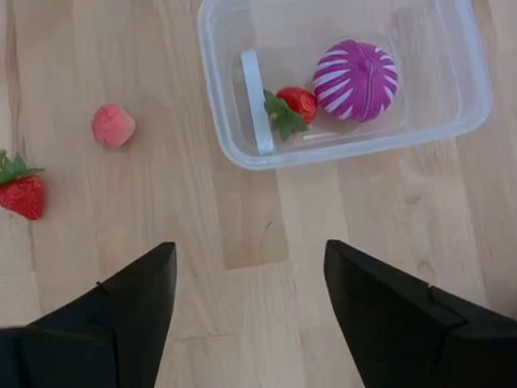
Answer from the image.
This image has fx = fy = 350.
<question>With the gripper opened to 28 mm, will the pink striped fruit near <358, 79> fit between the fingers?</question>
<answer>no</answer>
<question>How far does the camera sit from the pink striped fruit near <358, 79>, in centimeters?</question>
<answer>22.7</answer>
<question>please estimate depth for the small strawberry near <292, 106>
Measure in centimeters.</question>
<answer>23.9</answer>
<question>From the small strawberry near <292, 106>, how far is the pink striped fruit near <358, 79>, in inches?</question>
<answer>1.8</answer>
